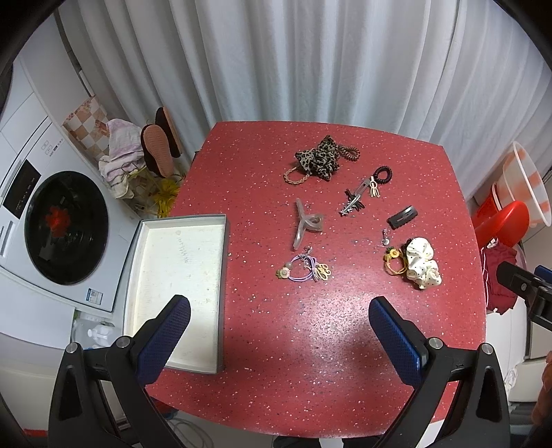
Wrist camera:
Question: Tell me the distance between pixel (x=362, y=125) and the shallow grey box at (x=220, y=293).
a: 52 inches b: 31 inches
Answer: b

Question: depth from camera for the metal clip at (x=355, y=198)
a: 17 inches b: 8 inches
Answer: a

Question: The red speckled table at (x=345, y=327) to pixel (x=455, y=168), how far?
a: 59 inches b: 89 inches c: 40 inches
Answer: c

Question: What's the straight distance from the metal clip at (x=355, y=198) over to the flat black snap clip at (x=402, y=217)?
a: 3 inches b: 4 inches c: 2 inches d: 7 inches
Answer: b

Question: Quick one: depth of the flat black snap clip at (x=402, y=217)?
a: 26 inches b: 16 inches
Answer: b

